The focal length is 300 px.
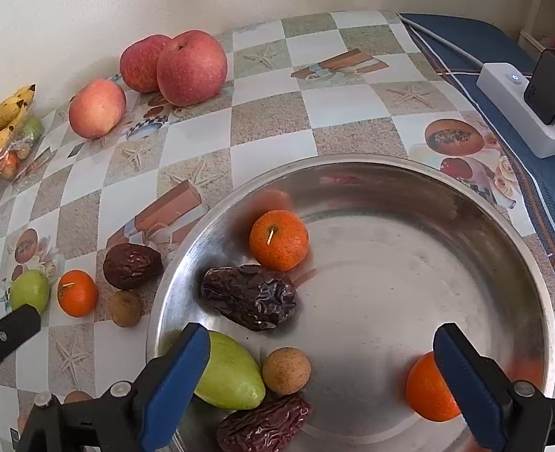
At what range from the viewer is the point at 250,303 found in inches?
5.94

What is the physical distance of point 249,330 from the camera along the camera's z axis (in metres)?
0.173

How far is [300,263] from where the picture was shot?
186 mm

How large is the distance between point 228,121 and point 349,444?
0.254 meters

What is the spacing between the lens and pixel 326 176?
0.183 metres

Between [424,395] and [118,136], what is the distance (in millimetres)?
347

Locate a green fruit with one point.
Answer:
(29, 291)

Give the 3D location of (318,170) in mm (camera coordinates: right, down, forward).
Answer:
(24, -34, 181)

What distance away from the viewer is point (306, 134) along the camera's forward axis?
0.224 meters

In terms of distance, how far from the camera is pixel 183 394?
8.2 cm

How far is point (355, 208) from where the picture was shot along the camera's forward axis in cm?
19.0

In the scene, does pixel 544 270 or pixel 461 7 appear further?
pixel 461 7

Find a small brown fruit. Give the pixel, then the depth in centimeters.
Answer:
(286, 371), 14.0 centimeters

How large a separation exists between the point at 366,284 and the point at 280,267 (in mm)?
53

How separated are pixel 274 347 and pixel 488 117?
0.879 ft

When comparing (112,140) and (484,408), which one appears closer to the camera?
(484,408)

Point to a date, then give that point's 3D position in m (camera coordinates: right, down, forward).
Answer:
(131, 266), at (-0.097, 0.025, 0.181)

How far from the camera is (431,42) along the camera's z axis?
11.20 inches

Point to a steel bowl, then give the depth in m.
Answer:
(508, 249), 0.136 m

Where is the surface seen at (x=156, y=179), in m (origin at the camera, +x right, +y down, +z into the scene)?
(-0.101, -0.039, 0.237)

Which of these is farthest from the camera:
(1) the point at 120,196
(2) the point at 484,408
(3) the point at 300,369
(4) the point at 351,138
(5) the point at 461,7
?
(5) the point at 461,7

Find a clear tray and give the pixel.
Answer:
(3, 169)
